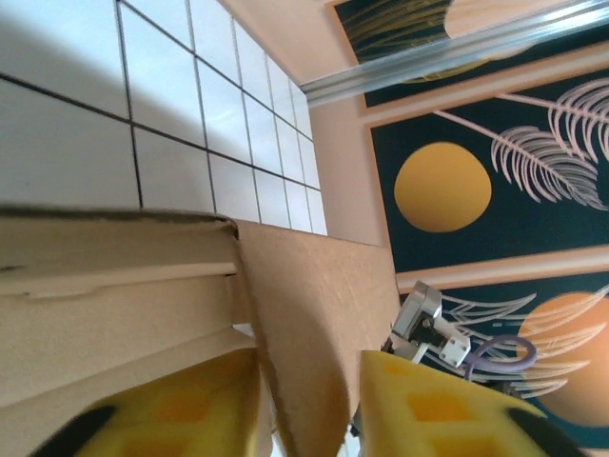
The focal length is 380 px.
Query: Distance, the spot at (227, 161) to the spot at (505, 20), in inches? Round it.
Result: It's about 23 inches.
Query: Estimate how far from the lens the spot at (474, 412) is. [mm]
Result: Maybe 64 millimeters.
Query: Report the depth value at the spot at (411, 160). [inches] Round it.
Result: It's 30 inches away.
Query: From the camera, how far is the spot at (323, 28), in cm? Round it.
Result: It's roughly 61 centimeters from the lens.
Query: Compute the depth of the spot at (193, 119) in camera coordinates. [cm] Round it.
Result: The spot at (193, 119) sits about 36 centimeters away.
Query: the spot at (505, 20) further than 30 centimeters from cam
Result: yes
